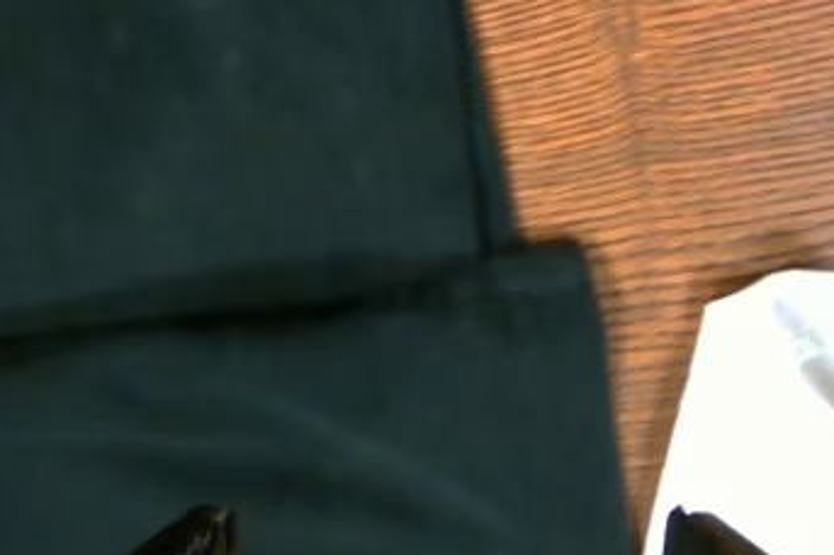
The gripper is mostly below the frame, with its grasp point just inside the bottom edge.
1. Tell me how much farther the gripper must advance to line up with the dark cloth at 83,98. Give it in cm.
approximately 11.9 centimetres
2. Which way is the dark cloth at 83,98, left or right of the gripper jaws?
left
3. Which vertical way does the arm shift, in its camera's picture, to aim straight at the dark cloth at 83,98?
up
